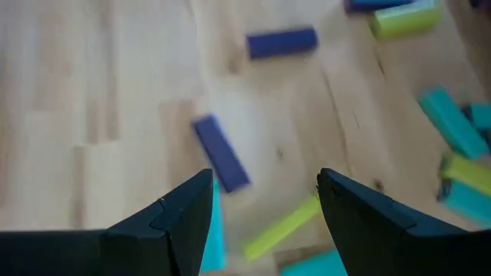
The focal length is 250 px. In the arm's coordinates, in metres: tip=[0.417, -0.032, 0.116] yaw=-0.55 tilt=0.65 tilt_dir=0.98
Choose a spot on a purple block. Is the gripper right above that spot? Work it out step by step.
Purple block: at (220, 152)
Going straight down, the gripper lands at: (252, 197)
Gap right in the picture ≈ -0.031 m
Gap up in the picture ≈ 0.041 m
Picture right, in the arm's axes = (cos(yaw), sin(yaw)) = (cos(-0.55), sin(-0.55)) = (0.853, -0.523)
Picture up, in the arm's axes = (-sin(yaw), cos(yaw)) = (0.523, 0.853)
Move = gap right × picture right + gap up × picture up = -0.031 × (0.853, -0.523) + 0.041 × (0.523, 0.853) = (-0.005, 0.051) m
New position = tip + move = (0.417, -0.032) + (-0.005, 0.051) = (0.412, 0.019) m
Distance to move = √((-0.005)² + 0.051²) = 0.051 m
Lined up (within 0.02 m)? 0.051 ≥ 0.02, so no
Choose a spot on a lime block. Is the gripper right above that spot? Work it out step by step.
Lime block: at (282, 227)
Going straight down, the gripper lands at: (252, 197)
Gap right in the picture ≈ 0.026 m
Gap up in the picture ≈ -0.026 m
Picture right, in the arm's axes = (cos(yaw), sin(yaw)) = (cos(-0.55), sin(-0.55)) = (0.853, -0.523)
Picture up, in the arm's axes = (-sin(yaw), cos(yaw)) = (0.523, 0.853)
Move = gap right × picture right + gap up × picture up = 0.026 × (0.853, -0.523) + (-0.026) × (0.523, 0.853) = (0.009, -0.036) m
New position = tip + move = (0.417, -0.032) + (0.009, -0.036) = (0.426, -0.068) m
Distance to move = √(0.009² + (-0.036)²) = 0.037 m
Lined up (within 0.02 m)? 0.037 ≥ 0.02, so no
